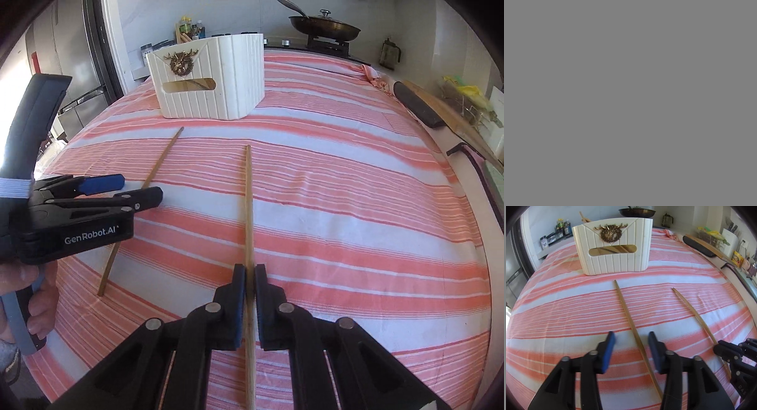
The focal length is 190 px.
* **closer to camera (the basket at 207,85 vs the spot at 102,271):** The spot at 102,271
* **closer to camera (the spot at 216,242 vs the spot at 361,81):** The spot at 216,242
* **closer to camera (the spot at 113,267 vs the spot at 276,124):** The spot at 113,267
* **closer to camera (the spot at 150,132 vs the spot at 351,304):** The spot at 351,304
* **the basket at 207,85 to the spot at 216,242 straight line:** 20.8 cm
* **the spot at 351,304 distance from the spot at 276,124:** 22.3 cm
